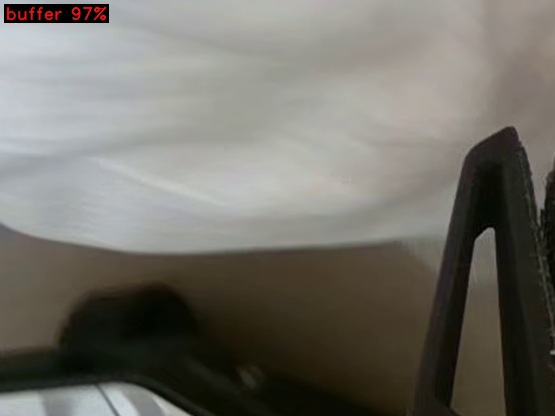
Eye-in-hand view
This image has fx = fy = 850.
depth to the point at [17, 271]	82.4 centimeters
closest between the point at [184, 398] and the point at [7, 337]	the point at [184, 398]
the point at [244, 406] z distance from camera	55.2 centimeters
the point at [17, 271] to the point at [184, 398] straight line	34.6 centimeters
